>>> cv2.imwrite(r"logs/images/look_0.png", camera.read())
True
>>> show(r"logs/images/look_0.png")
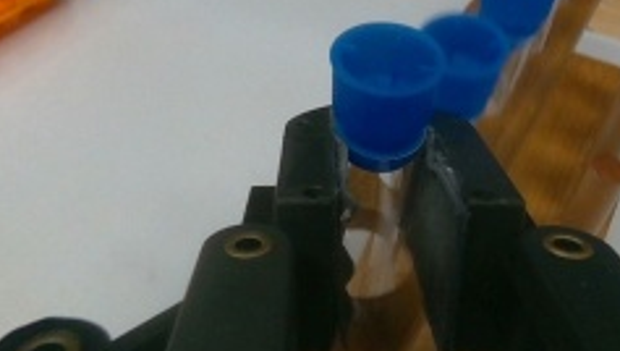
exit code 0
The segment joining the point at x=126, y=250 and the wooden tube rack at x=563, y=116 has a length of 18.9 centimetres.
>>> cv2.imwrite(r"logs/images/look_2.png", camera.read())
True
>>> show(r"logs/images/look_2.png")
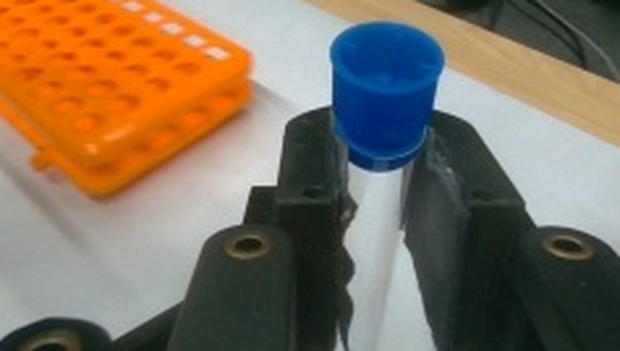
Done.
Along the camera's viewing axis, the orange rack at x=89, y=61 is 34.7 centimetres out.
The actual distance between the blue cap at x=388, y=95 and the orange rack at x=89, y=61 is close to 32.1 centimetres.
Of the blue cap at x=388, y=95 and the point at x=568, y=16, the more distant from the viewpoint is the point at x=568, y=16.
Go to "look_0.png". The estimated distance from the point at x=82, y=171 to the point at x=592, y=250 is 22.7 centimetres.
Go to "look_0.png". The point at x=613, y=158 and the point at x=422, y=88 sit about 10.5 centimetres from each other.
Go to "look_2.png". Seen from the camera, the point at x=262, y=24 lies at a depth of 46.2 centimetres.
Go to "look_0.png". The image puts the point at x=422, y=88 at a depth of 6.6 centimetres.
